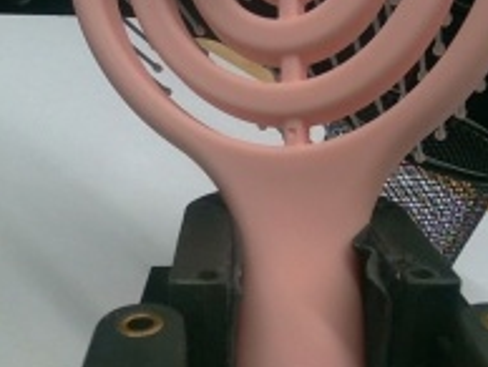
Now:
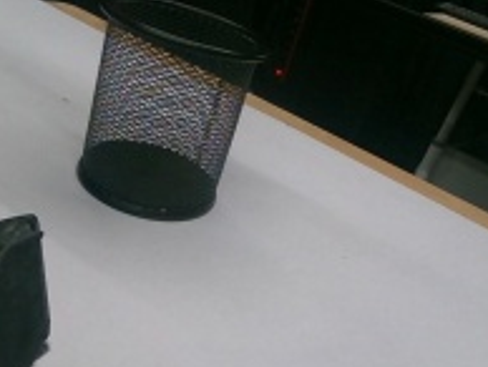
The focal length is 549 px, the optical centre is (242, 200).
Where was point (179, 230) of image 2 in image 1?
hidden
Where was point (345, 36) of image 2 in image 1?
hidden
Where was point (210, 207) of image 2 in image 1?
hidden
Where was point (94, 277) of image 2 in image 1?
out of view
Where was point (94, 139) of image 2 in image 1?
hidden
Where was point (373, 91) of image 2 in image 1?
out of view
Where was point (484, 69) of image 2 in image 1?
out of view
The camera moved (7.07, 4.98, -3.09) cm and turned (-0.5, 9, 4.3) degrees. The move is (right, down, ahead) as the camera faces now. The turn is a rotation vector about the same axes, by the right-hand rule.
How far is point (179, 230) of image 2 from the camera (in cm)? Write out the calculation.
Same point in image 1: hidden, so can't triangulate
Estimated depth ≈ 29.7 cm
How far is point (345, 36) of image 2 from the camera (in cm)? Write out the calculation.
Same point in image 1: hidden, so can't triangulate
Estimated depth ≈ 185.8 cm
